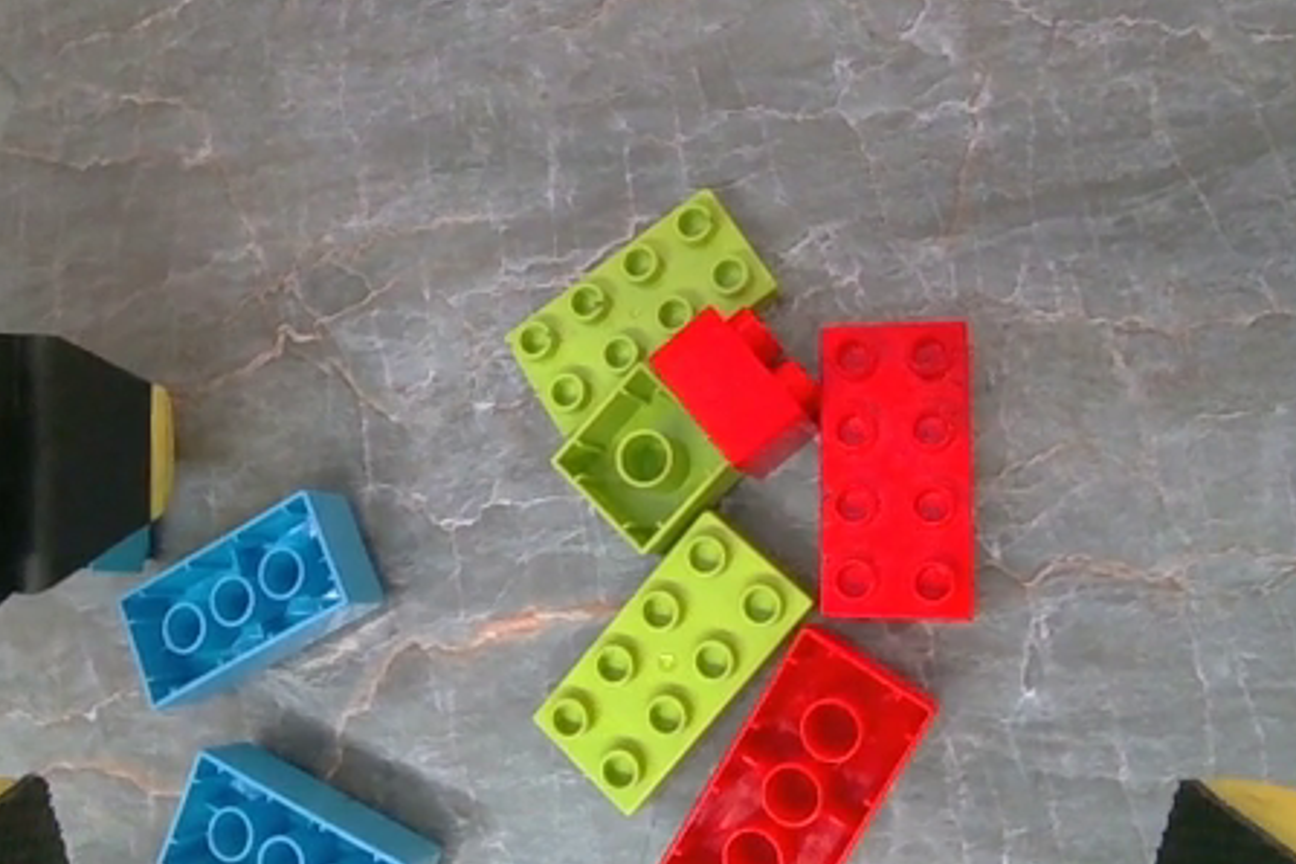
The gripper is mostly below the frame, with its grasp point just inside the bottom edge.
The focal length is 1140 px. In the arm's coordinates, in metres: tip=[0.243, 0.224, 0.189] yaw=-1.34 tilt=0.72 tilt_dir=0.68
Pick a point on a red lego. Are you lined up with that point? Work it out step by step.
Red lego: pixel (833, 732)
Where the gripper would land if it went straight down: (871, 696)
Gap right in the image ≈ -0.009 m
Gap up in the image ≈ -0.007 m
Image right, in the arm's axes = (cos(yaw), sin(yaw)) = (cos(-1.34), sin(-1.34)) = (0.229, -0.973)
Image up, in the arm's axes = (-sin(yaw), cos(yaw)) = (0.973, 0.229)
Move = gap right * image right + gap up * image up = -0.009 * (0.229, -0.973) + (-0.007) * (0.973, 0.229) = (-0.009, 0.007) m
Target = tip + move = (0.243, 0.224) + (-0.009, 0.007) = (0.234, 0.231) m
Distance to move = sqrt((-0.009)^2 + 0.007^2) = 0.011 m
Lined up (within 0.02 m)? 0.011 < 0.02, so yes
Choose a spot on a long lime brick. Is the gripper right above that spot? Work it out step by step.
Long lime brick: pixel (717, 604)
Where the gripper would land if it went straight down: (871, 696)
Gap right in the image ≈ -0.032 m
Gap up in the image ≈ 0.020 m
Image right, in the arm's axes = (cos(yaw), sin(yaw)) = (cos(-1.34), sin(-1.34)) = (0.229, -0.973)
Image up, in the arm's axes = (-sin(yaw), cos(yaw)) = (0.973, 0.229)
Move = gap right * image right + gap up * image up = -0.032 * (0.229, -0.973) + 0.020 * (0.973, 0.229) = (0.012, 0.036) m
Target = tip + move = (0.243, 0.224) + (0.012, 0.036) = (0.255, 0.260) m
Distance to move = sqrt(0.012^2 + 0.036^2) = 0.038 m
Lined up (within 0.02 m)? 0.038 >= 0.02, so no
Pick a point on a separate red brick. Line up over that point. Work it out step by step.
Separate red brick: pixel (729, 372)
Where the gripper would land if it went straight down: (871, 696)
Gap right in the image ≈ -0.026 m
Gap up in the image ≈ 0.070 m
Image right, in the arm's axes = (cos(yaw), sin(yaw)) = (cos(-1.34), sin(-1.34)) = (0.229, -0.973)
Image up, in the arm's axes = (-sin(yaw), cos(yaw)) = (0.973, 0.229)
Move = gap right * image right + gap up * image up = -0.026 * (0.229, -0.973) + 0.070 * (0.973, 0.229) = (0.062, 0.041) m
Target = tip + move = (0.243, 0.224) + (0.062, 0.041) = (0.305, 0.265) m
Distance to move = sqrt(0.062^2 + 0.041^2) = 0.074 m
Lined up to begin with (within 0.02 m)? 0.074 >= 0.02, so no
